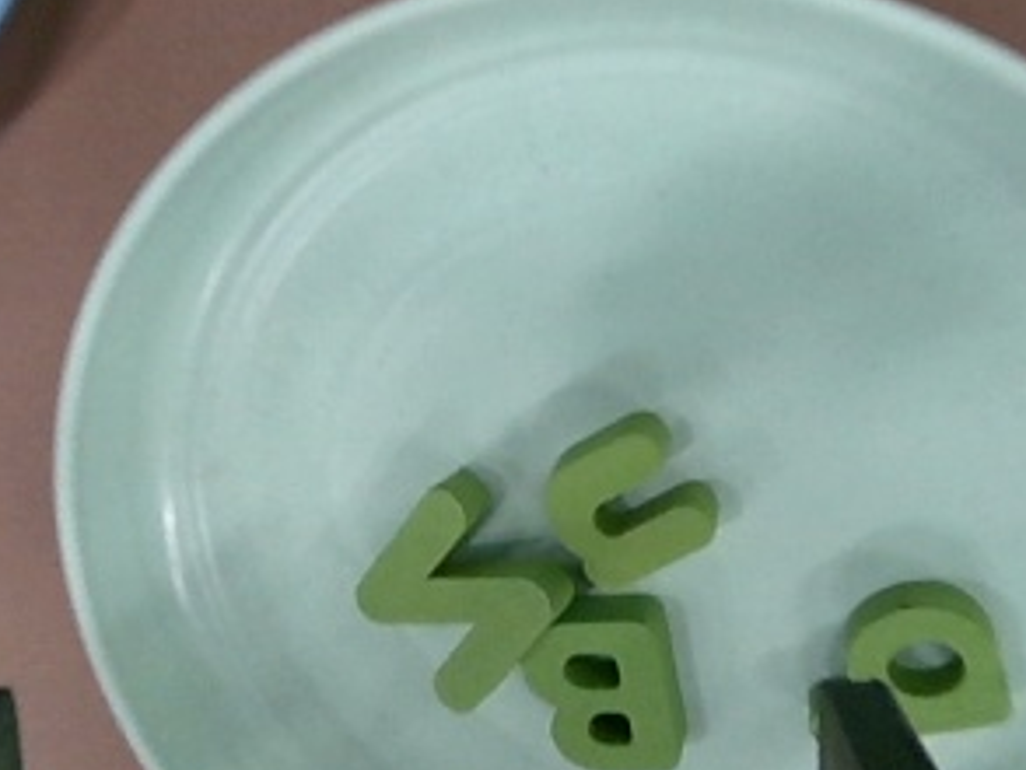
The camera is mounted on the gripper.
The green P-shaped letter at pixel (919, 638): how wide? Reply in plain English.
The width of the green P-shaped letter at pixel (919, 638) is 0.9 in.
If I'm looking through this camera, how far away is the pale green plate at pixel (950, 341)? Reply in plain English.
The pale green plate at pixel (950, 341) lies at roughly 8.1 in from the camera.
